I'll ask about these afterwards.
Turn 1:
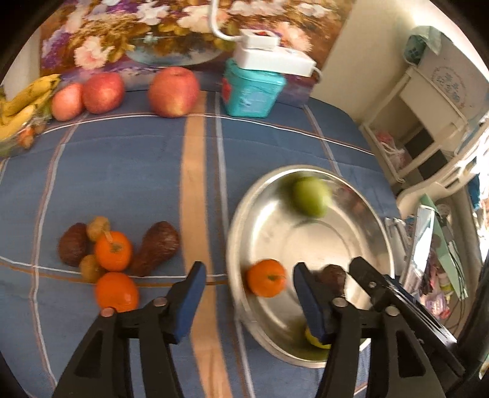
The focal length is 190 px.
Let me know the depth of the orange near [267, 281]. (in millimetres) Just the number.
151
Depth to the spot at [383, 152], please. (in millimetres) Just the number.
385
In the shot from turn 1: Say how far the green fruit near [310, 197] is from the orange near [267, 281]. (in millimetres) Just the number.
107
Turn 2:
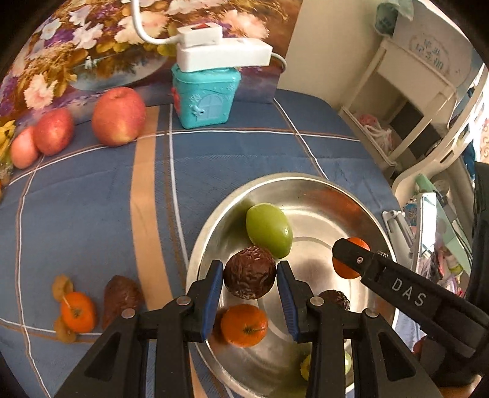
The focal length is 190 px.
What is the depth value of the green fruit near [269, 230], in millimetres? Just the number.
152
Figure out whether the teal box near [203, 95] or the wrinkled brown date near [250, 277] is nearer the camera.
wrinkled brown date
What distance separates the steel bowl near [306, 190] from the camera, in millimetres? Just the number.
192
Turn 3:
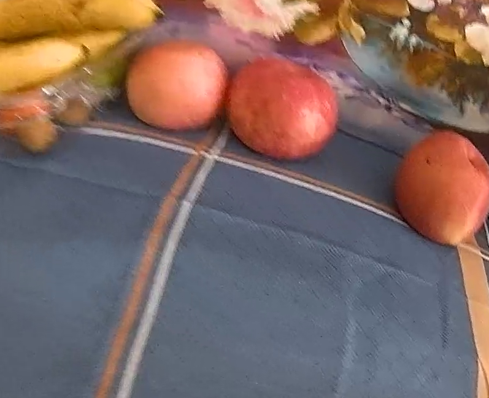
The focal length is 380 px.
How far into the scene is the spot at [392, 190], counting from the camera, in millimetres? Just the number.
271
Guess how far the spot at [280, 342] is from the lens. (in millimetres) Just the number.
169
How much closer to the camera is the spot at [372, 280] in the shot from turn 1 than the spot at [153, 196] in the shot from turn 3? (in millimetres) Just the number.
96
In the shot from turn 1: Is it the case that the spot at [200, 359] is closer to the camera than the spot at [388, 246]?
yes
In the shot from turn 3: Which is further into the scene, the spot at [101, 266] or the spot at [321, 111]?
spot at [321, 111]
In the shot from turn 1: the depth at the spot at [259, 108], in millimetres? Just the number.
256
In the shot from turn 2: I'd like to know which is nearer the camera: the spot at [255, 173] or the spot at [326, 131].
spot at [255, 173]
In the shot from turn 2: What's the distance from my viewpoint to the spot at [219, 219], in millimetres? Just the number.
144
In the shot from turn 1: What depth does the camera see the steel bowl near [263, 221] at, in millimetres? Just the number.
197
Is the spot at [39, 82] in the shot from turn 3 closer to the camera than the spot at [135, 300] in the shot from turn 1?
no
